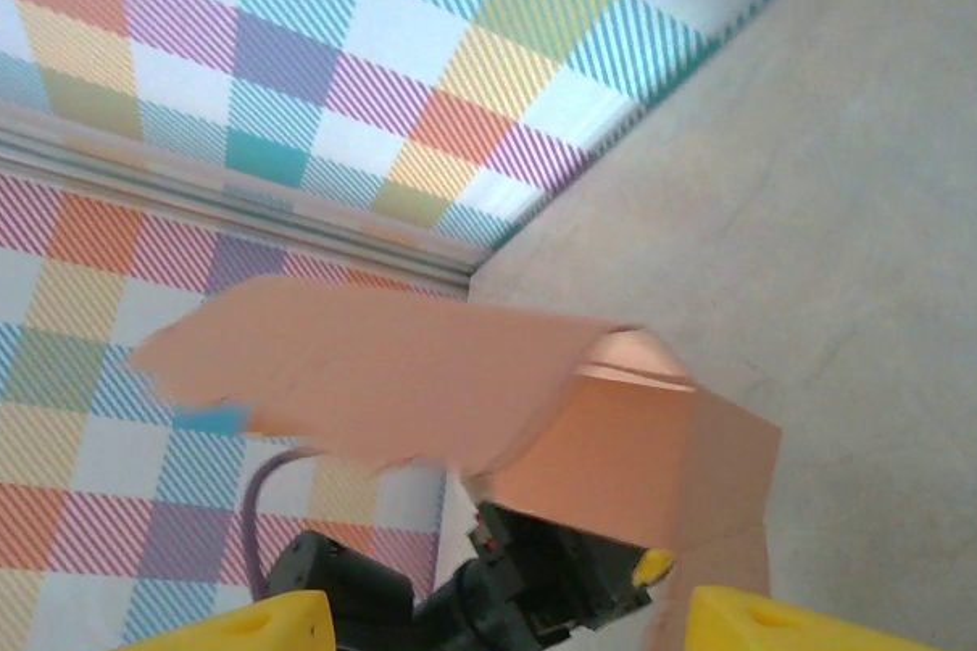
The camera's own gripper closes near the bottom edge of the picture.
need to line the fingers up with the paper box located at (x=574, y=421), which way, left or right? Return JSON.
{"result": "right"}

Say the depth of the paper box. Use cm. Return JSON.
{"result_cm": 14.8}

